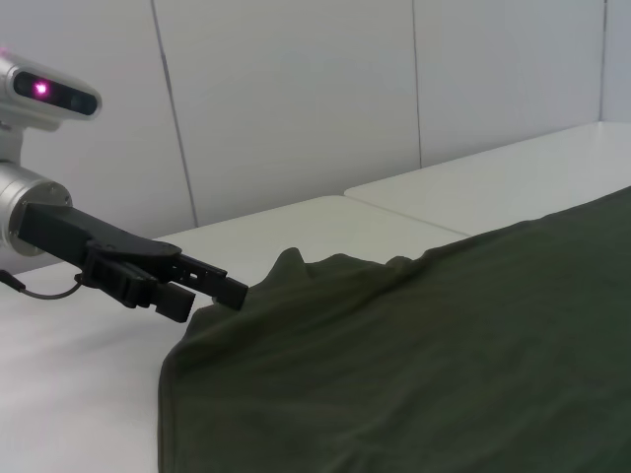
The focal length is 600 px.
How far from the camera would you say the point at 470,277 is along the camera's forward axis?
1.823 feet

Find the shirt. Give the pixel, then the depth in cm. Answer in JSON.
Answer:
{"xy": [444, 345], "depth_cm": 45.3}

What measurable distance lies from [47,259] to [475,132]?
0.702m

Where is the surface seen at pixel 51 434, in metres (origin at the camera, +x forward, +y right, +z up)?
(0.404, -0.180, -0.132)

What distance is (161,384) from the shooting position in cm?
43.4

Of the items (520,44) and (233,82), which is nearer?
(233,82)

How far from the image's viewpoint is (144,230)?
0.830 meters

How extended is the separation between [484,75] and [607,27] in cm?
26.9

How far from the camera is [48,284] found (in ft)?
2.184

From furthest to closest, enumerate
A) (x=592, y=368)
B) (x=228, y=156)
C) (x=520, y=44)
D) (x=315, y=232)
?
(x=520, y=44) > (x=228, y=156) > (x=315, y=232) > (x=592, y=368)

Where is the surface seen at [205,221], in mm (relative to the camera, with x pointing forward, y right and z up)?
(863, -168, 23)

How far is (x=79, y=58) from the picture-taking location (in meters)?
0.740

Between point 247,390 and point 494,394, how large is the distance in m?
0.167

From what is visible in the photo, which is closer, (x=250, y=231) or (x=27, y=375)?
(x=27, y=375)

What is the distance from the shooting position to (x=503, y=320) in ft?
1.572

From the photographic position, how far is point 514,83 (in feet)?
3.404

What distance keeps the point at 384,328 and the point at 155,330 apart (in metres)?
0.203

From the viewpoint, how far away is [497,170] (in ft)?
2.986
